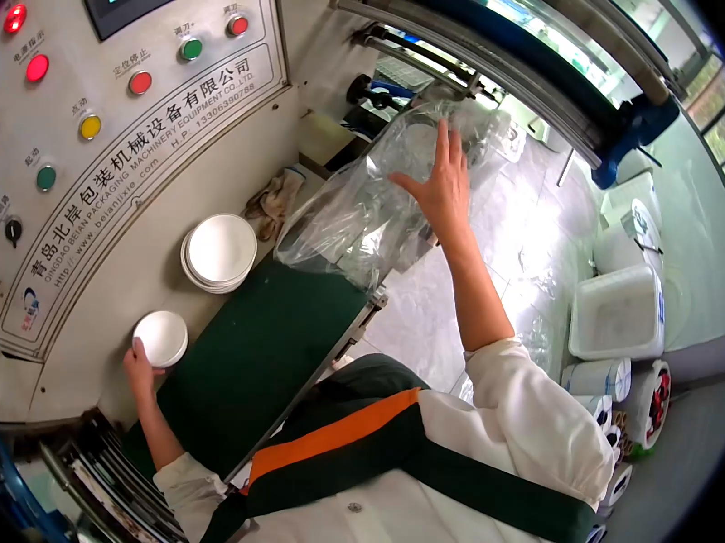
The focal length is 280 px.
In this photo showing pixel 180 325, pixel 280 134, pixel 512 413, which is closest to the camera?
pixel 512 413

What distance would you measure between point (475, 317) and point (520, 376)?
118 millimetres

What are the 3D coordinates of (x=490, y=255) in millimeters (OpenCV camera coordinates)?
(776, -87, 1567)

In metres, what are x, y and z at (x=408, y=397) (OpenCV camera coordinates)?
(0.048, 0.131, 0.266)

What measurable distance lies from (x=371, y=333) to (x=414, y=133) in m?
1.023

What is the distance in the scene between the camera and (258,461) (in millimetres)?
253

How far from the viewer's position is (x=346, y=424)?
0.862ft

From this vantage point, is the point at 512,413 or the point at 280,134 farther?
the point at 280,134

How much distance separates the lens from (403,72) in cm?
165.9

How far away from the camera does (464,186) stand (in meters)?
0.352

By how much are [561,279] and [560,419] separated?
1.898m

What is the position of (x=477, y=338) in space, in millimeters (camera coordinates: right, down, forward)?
(162, 96, 362)

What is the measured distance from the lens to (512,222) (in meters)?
1.678

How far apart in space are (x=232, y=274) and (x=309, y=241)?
0.154 metres

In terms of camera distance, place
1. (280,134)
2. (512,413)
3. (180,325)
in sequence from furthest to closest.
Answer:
(280,134) > (180,325) > (512,413)

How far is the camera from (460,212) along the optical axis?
0.343m

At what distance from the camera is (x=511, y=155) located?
141.5 centimetres

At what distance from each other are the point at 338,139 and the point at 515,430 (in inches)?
25.30

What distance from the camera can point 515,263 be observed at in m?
1.591

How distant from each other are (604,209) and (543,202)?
33.71 inches

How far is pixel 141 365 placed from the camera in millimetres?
338
